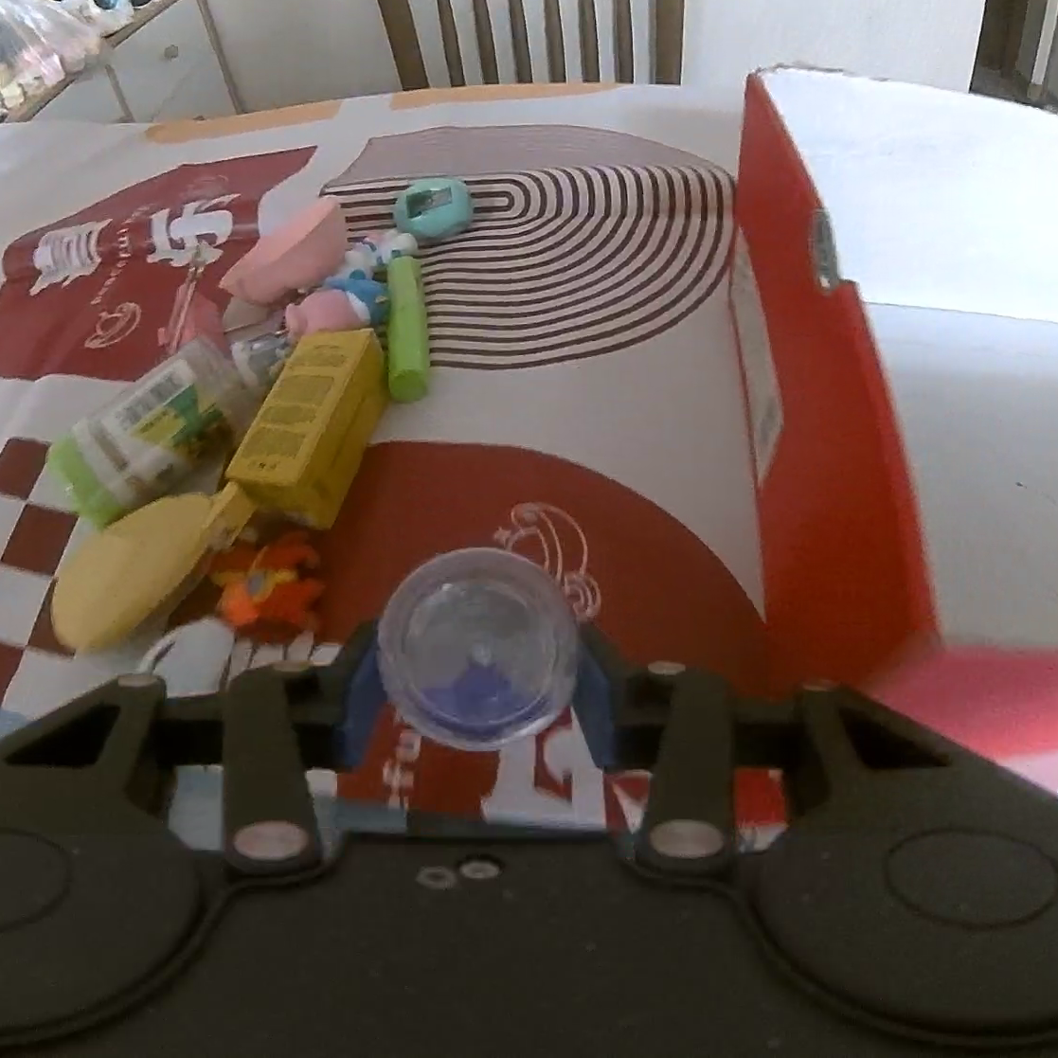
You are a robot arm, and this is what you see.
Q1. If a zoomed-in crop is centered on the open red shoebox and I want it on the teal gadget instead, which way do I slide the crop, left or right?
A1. left

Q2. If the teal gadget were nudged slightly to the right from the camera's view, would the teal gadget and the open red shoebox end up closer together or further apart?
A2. closer together

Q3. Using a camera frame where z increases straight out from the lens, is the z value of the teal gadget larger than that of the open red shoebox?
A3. yes

